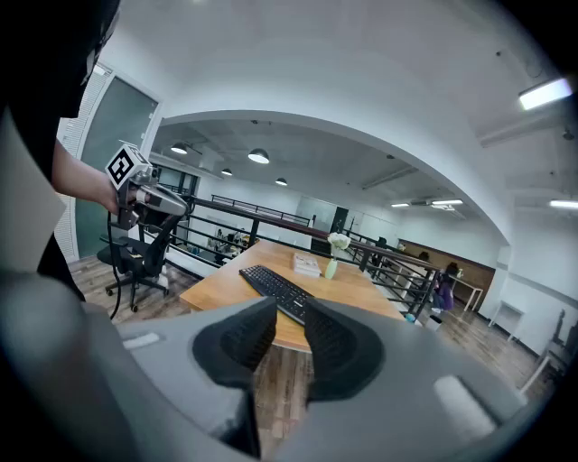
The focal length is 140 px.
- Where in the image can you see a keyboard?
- (274, 288)
